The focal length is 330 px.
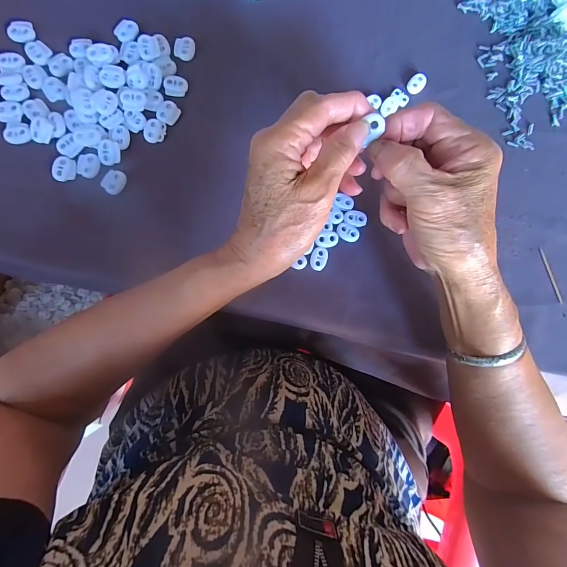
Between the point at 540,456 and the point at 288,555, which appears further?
the point at 540,456

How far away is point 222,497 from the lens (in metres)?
0.194

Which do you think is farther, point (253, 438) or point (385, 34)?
point (385, 34)

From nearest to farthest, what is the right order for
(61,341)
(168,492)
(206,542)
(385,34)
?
1. (206,542)
2. (168,492)
3. (61,341)
4. (385,34)

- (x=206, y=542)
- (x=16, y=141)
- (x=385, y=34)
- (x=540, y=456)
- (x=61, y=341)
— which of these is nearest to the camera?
(x=206, y=542)

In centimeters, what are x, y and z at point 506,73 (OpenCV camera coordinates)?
(23.9, -22.6, 34.9)

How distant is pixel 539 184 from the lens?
13.54 inches

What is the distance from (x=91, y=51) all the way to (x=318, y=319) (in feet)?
1.067

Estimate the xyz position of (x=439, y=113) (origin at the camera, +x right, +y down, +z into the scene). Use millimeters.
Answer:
(99, -108, 206)

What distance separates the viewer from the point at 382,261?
0.312 meters

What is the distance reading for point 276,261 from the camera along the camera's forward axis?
0.670ft

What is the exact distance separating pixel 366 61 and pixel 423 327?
10.76 inches

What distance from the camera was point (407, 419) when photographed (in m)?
0.393

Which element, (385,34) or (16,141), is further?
(385,34)

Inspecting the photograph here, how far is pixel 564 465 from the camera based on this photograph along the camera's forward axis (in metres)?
0.251

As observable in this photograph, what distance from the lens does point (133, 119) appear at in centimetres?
30.4

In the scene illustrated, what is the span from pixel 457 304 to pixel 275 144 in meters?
0.172

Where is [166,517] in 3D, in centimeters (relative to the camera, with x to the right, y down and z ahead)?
(-6.3, 12.7, 17.6)

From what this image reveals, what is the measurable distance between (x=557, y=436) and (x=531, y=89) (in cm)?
34.6

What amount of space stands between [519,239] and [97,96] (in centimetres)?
43.0

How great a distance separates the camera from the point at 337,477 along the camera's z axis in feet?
0.789

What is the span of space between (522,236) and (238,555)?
1.211 ft

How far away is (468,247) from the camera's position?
8.13 inches
